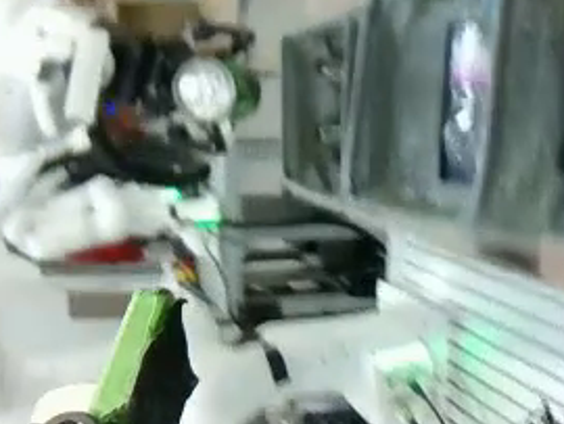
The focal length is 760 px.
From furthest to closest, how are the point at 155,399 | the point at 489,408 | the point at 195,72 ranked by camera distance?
1. the point at 489,408
2. the point at 195,72
3. the point at 155,399

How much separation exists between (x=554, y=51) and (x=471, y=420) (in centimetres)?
65.9

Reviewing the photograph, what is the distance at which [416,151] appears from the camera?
30.01 inches

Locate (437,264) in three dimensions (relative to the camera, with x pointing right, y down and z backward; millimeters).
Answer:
(226, 79, -1102)

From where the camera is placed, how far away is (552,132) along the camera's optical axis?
1.617ft

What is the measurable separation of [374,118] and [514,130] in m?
0.289

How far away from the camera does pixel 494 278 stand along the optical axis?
0.951m

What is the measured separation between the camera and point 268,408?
108.0 centimetres

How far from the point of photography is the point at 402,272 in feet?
4.002

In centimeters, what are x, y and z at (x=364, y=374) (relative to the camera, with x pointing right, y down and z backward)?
(11.5, 23.7, -108.5)

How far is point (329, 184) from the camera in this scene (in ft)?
3.471

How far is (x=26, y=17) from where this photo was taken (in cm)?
71.2

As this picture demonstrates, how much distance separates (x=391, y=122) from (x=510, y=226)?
288mm

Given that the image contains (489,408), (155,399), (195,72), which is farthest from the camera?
(489,408)

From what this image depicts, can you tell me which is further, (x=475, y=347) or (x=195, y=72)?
(x=475, y=347)

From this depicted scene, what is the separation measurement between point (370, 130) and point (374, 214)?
0.371 feet

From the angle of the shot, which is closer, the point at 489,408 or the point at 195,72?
the point at 195,72

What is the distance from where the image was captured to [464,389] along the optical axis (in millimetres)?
1020

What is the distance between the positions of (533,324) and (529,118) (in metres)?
0.443

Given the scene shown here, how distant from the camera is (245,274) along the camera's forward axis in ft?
8.280

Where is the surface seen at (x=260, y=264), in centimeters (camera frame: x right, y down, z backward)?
(-7.6, 17.8, -259.1)

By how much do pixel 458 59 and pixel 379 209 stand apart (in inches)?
6.77

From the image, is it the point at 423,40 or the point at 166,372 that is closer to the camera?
the point at 166,372
